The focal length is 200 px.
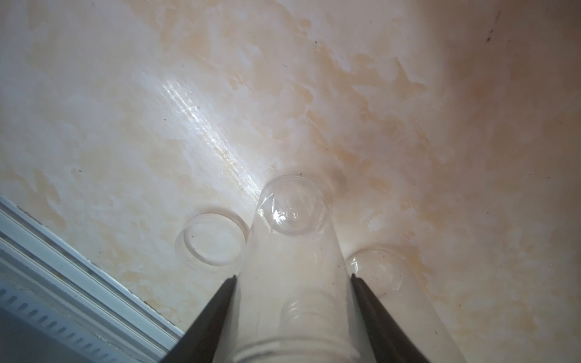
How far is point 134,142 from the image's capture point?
0.15 m

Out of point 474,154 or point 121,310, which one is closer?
point 474,154

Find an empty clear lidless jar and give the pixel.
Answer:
[291, 245]

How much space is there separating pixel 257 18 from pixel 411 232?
0.18 m

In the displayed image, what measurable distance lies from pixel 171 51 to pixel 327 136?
0.360 ft

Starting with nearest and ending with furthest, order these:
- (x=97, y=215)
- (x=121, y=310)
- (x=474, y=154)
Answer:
1. (x=474, y=154)
2. (x=97, y=215)
3. (x=121, y=310)

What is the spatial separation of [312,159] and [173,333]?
0.797ft

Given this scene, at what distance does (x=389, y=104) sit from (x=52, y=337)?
0.41 meters

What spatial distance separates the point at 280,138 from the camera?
5.62 inches

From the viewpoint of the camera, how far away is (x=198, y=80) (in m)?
0.13

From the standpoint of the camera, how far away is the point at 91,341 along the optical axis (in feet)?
0.77

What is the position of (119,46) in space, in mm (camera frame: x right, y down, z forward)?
(-106, -74, 124)

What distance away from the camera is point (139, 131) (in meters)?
0.14

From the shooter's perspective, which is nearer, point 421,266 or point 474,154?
point 474,154

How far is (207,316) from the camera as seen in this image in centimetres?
6.9

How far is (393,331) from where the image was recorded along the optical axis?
0.209ft

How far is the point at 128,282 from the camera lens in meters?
0.20

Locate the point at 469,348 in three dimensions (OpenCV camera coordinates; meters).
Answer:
(0.199, 0.182, 0.228)
